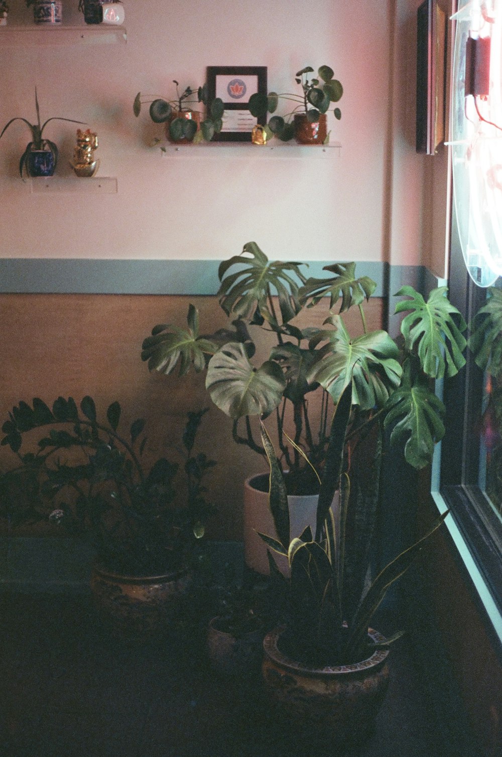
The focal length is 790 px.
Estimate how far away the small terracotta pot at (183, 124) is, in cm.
300.0
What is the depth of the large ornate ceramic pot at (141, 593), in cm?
284.0
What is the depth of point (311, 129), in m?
2.957
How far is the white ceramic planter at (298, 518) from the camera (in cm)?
278.1
